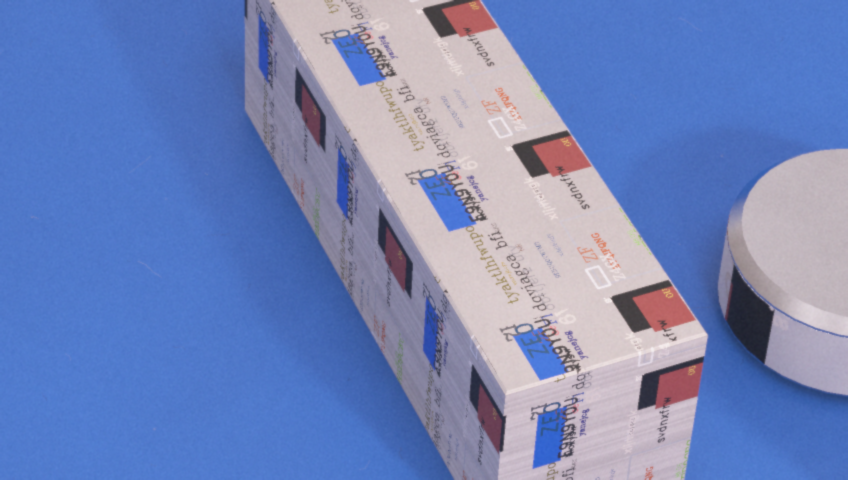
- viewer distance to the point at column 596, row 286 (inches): 32
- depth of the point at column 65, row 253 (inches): 36
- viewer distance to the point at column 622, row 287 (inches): 32
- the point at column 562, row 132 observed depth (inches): 34
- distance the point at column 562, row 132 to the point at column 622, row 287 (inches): 3
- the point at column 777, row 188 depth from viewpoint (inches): 36
